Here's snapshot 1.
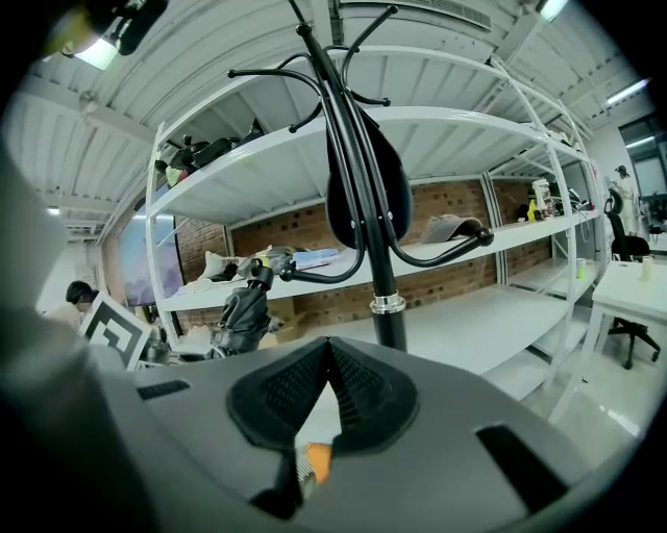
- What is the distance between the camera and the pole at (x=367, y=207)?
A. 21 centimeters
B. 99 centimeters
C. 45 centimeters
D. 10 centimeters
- A. 21 centimeters
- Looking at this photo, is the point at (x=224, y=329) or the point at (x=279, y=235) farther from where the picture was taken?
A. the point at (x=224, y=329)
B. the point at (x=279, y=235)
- B. the point at (x=279, y=235)
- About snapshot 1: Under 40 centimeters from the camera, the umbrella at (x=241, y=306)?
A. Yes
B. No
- A. Yes
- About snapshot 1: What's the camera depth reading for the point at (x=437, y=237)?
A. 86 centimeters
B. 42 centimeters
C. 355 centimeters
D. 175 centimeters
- B. 42 centimeters
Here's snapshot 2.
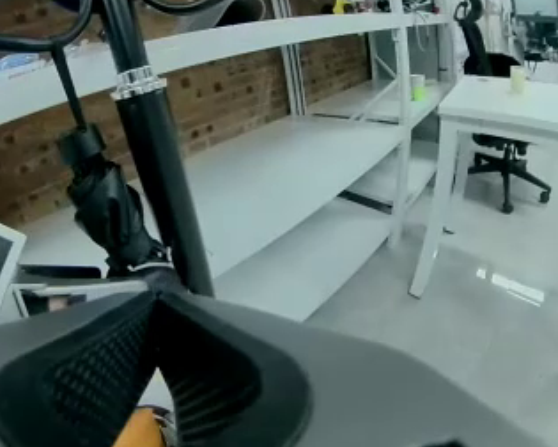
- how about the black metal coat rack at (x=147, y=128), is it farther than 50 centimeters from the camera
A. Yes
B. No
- B. No
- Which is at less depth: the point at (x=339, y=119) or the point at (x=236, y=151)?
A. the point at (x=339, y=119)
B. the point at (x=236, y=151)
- B. the point at (x=236, y=151)
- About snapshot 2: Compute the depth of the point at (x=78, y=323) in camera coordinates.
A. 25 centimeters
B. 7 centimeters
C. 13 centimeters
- B. 7 centimeters
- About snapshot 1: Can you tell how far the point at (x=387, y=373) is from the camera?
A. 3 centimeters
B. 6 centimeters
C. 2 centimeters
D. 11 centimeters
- B. 6 centimeters
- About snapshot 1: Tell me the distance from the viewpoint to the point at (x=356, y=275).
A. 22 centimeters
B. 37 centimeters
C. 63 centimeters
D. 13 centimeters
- B. 37 centimeters
